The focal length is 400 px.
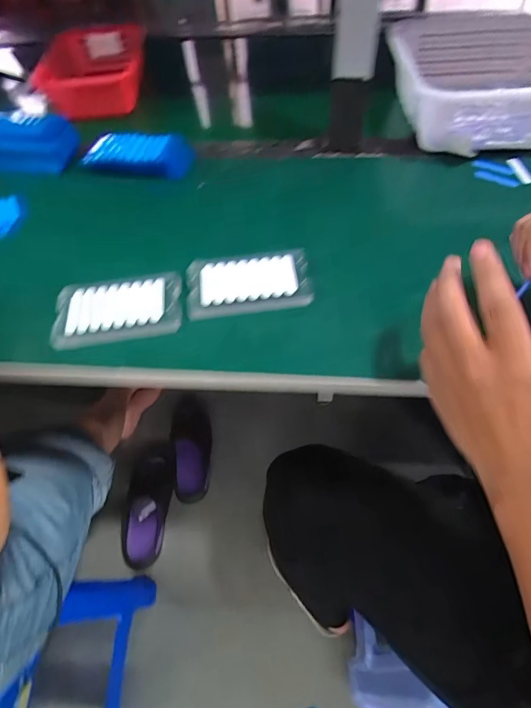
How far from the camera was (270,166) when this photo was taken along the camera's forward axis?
0.560 meters

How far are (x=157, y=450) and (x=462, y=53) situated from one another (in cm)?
103.9

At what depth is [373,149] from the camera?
0.542m

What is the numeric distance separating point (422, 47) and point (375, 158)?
0.237 m

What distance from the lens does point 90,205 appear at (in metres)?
0.541

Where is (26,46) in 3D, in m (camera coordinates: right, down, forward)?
(-0.521, -0.669, 0.879)

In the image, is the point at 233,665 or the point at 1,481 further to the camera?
the point at 233,665

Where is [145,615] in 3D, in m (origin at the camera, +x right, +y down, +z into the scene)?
(-0.267, 0.581, 0.895)

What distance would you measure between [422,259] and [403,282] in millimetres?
43

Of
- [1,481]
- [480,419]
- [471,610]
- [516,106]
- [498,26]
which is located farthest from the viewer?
[498,26]

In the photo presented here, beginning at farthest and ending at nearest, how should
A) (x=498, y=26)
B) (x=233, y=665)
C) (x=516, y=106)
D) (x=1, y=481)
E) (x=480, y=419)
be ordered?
(x=233, y=665), (x=498, y=26), (x=516, y=106), (x=1, y=481), (x=480, y=419)

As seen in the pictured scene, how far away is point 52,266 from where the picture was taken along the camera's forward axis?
545 mm

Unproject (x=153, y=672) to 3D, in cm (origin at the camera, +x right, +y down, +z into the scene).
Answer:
(-23.7, 67.0, 85.0)

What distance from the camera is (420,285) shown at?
61.8 cm

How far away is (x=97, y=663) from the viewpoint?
0.874 metres

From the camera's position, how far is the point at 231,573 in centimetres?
96.6

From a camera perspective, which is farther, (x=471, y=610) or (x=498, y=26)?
(x=498, y=26)

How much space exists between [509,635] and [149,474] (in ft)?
2.759

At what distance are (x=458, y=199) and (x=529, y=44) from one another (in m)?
0.324

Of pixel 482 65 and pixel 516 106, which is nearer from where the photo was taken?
pixel 516 106

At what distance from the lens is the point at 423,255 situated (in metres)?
0.609

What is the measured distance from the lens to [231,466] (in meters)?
1.068

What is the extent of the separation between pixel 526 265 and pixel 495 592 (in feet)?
0.978
